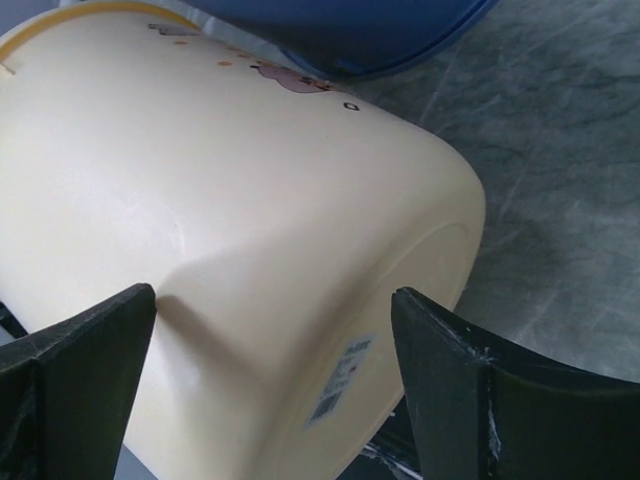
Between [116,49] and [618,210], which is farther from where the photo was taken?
[618,210]

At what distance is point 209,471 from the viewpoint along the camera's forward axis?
0.147 metres

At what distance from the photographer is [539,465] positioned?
64mm

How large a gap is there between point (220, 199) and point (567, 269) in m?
0.210

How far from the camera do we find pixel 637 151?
24.1cm

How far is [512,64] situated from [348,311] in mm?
210

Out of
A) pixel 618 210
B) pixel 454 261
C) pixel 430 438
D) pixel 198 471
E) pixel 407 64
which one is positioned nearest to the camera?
pixel 430 438

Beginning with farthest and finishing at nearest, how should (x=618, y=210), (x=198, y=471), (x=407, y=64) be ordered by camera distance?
(x=407, y=64), (x=618, y=210), (x=198, y=471)

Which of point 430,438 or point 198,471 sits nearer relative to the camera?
point 430,438

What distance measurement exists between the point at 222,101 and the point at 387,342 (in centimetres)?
11.6

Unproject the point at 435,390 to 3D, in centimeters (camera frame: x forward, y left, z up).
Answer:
(10.5, -2.6, -3.4)

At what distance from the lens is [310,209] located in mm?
145

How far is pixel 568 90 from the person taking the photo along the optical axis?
258 millimetres

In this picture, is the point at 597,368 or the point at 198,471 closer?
the point at 198,471

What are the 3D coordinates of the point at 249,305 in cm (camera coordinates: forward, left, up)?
(13.8, 2.2, -2.0)

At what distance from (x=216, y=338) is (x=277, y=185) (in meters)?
0.053

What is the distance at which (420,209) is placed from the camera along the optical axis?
15.3 centimetres

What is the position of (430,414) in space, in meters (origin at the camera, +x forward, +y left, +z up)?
(0.109, -0.026, -0.041)

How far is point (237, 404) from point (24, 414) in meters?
0.073

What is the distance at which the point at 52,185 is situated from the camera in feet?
0.581

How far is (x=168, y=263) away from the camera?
14.8 cm

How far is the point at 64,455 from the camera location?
85mm

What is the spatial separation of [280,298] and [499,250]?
0.192 m
